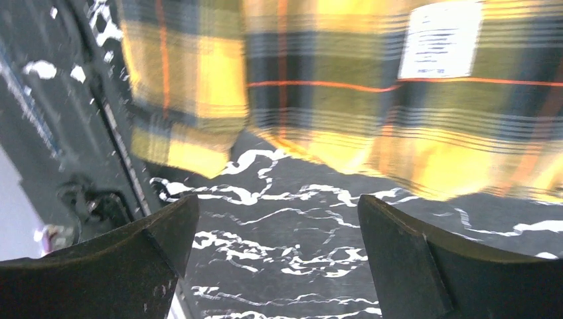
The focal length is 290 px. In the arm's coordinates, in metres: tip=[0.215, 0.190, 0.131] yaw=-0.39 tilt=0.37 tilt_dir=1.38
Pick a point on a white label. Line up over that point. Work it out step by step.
White label: at (444, 23)
Going straight down, the gripper lands at: (280, 122)
Gap right in the image ≈ 0.109 m
Gap up in the image ≈ 0.077 m
Image right, in the arm's axes = (cos(yaw), sin(yaw)) = (cos(-0.39), sin(-0.39)) = (0.925, -0.380)
Image up, in the arm's axes = (-sin(yaw), cos(yaw)) = (0.380, 0.925)
Move = gap right × image right + gap up × image up = 0.109 × (0.925, -0.380) + 0.077 × (0.380, 0.925) = (0.130, 0.030) m
New position = tip + move = (0.215, 0.190) + (0.130, 0.030) = (0.345, 0.220) m
Distance to move = √(0.130² + 0.030²) = 0.133 m
Already lined up (within 0.02 m)? 0.133 ≥ 0.02, so no
